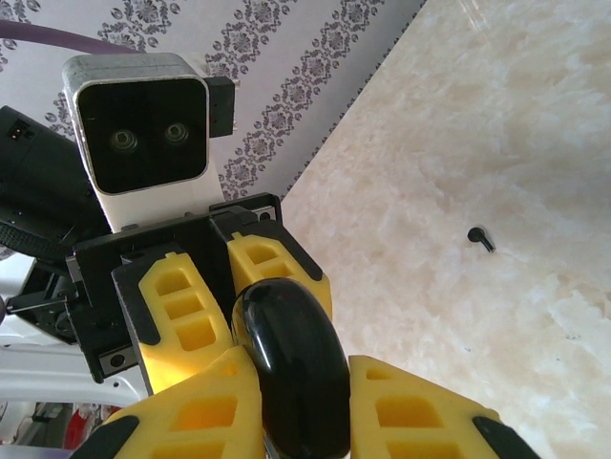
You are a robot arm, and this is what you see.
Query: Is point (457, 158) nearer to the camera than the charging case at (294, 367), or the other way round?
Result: The nearer one is the charging case at (294, 367).
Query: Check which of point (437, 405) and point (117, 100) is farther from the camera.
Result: That would be point (117, 100).
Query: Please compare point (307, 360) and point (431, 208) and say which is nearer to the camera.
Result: Point (307, 360), it seems.
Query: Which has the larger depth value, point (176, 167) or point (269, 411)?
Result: Point (176, 167).
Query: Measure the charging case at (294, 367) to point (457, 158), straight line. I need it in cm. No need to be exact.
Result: That's roughly 44 cm.
